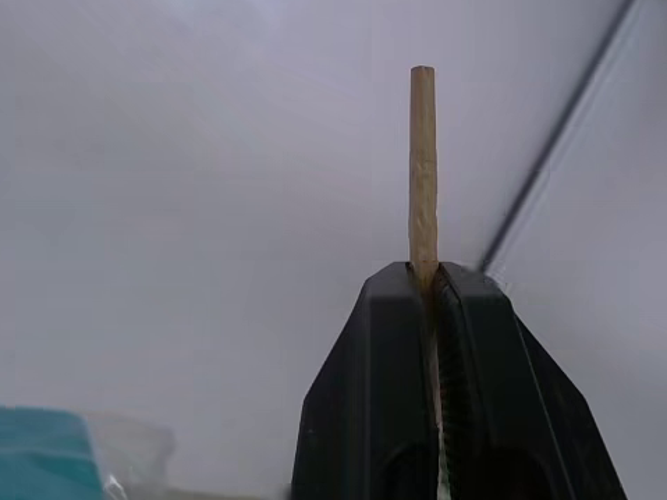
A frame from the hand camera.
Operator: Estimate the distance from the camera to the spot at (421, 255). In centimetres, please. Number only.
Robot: 9.3
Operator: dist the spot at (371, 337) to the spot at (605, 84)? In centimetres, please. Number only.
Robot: 76.7
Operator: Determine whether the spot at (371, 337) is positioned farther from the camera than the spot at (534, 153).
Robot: no
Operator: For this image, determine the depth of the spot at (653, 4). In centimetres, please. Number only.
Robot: 68.2
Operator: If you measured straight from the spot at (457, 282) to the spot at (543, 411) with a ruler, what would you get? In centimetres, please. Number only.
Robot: 2.5
